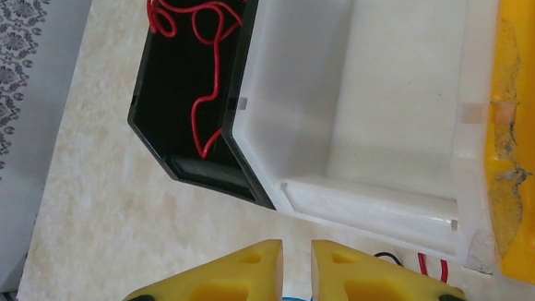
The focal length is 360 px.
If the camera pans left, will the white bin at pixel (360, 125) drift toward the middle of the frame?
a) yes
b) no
b
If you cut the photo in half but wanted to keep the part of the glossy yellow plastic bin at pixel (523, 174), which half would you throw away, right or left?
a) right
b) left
b
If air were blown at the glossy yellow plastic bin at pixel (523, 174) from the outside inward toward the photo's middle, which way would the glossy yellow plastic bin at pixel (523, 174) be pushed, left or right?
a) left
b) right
a
